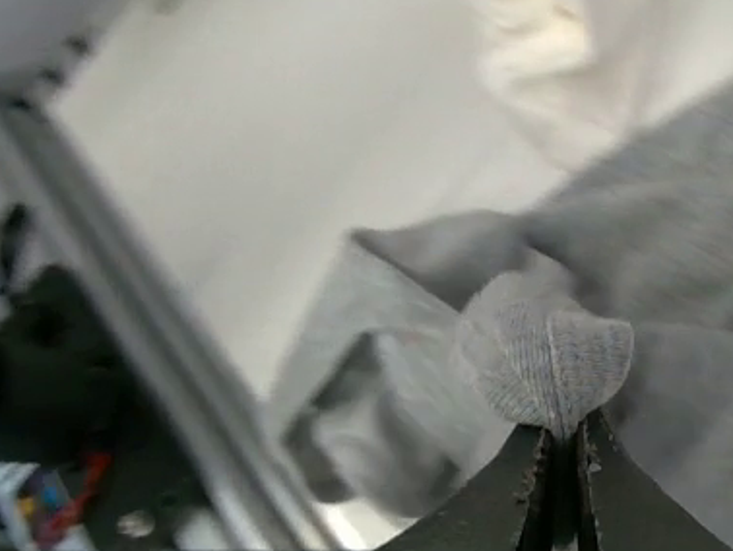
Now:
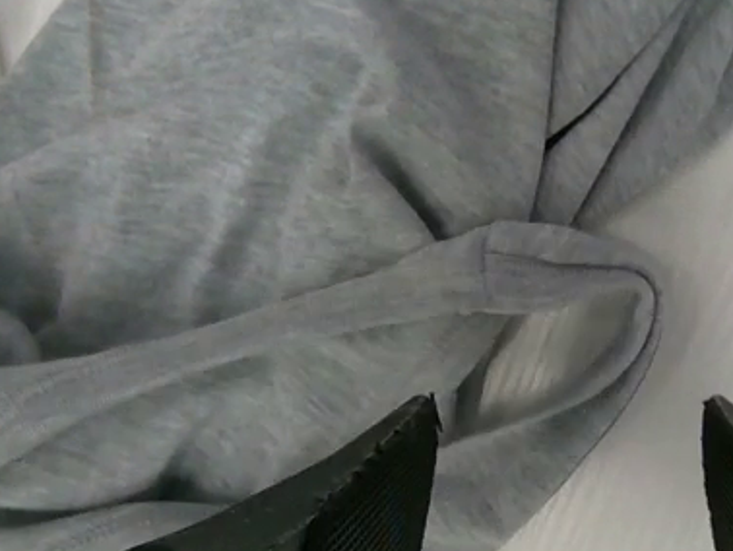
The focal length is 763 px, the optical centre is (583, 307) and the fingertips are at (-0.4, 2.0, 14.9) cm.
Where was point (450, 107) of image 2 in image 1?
out of view
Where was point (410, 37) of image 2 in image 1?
out of view
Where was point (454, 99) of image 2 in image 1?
out of view
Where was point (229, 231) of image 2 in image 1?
out of view
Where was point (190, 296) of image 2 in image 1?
[728, 308]
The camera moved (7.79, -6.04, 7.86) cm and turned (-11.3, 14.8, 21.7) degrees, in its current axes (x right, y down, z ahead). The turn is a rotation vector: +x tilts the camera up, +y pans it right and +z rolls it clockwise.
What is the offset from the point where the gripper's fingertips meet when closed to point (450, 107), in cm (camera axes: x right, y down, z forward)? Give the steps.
Same point in image 1: out of view, so can't triangulate
Depth by eye ≈ 18.4 cm
Right of the camera = (x - centre x) × depth / focal length = (450 - 583) × 18.4 / 763 = -3.2 cm
Down from the camera = (y - centre y) × depth / focal length = (107 - 307) × 18.4 / 763 = -4.8 cm
From the fingertips = (right, down, depth) - fingertips = (-3.2, -4.8, 18.4) - (-0.4, 2.0, 14.9) = (-2.8, -6.8, 3.5) cm
Would the fingertips close on that exact spot? no
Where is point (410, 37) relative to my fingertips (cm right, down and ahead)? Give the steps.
Same point in image 1: out of view, so can't triangulate
Depth by eye ≈ 18.6 cm
Right of the camera = (x - centre x) × depth / focal length = (410 - 583) × 18.6 / 763 = -4.2 cm
Down from the camera = (y - centre y) × depth / focal length = (37 - 307) × 18.6 / 763 = -6.6 cm
From the fingertips = (right, down, depth) - fingertips = (-4.2, -6.6, 18.6) - (-0.4, 2.0, 14.9) = (-3.8, -8.6, 3.7) cm
Would the fingertips close on that exact spot? no
